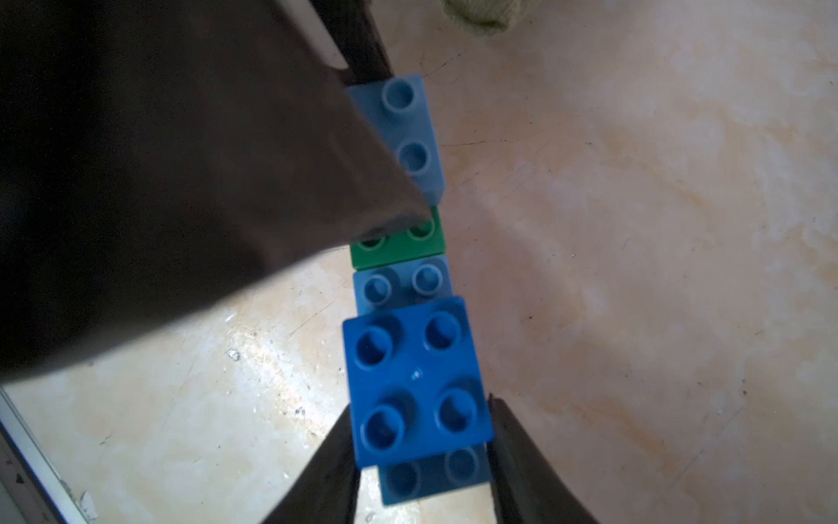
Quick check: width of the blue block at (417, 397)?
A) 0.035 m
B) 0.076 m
A
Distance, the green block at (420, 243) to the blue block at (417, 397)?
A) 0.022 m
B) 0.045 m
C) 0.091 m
B
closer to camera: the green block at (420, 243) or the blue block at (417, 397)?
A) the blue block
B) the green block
A
